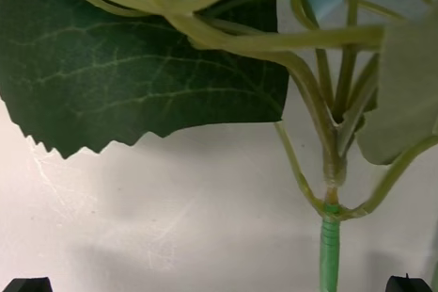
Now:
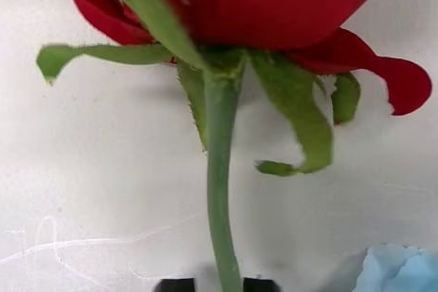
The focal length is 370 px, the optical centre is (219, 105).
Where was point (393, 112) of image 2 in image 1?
out of view
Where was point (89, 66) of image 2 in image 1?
out of view
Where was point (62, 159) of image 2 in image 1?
out of view
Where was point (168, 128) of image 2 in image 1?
out of view
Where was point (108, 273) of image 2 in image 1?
out of view
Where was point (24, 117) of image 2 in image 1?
out of view
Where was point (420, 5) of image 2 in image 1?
out of view
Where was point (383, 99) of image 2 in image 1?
out of view
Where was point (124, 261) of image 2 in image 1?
out of view
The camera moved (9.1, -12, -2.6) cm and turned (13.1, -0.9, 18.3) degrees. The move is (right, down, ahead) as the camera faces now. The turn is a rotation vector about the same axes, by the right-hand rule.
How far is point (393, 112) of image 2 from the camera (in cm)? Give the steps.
In image 1: out of view, so can't triangulate
Depth ≈ 11.1 cm
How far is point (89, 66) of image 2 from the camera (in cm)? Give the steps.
In image 1: out of view, so can't triangulate
Depth ≈ 11.2 cm
